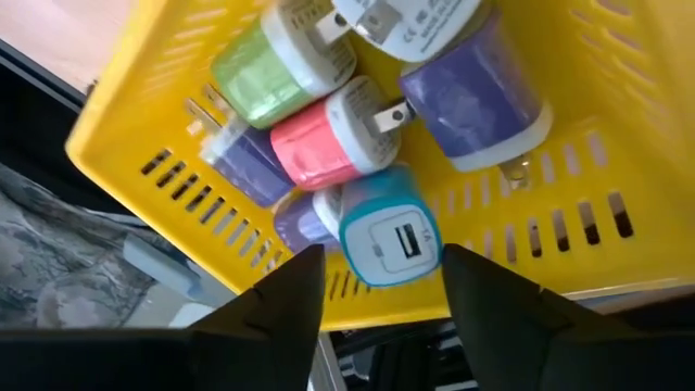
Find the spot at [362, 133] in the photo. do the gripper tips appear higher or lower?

Lower.

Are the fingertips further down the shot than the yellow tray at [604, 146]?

Yes.

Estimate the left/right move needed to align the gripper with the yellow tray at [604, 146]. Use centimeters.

Right by 7.3 cm.

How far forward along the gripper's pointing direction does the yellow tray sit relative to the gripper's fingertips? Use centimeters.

Around 1.8 cm.

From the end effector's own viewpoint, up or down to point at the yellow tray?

Up.

